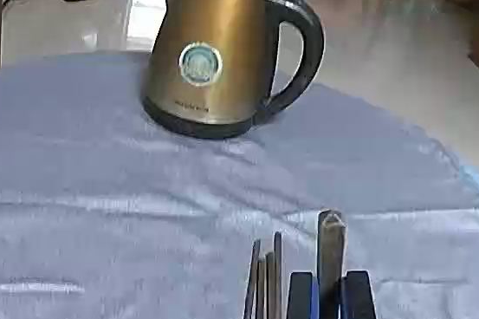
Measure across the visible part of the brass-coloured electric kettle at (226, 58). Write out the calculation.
True size ≈ 20.4 cm
Edge pixels: (167, 5), (283, 108)
Size in pixels = √((283 − 167)² + (108 − 5)²) = 155 px
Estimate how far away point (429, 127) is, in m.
2.41
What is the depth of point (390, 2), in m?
4.20
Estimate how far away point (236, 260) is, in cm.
50.8
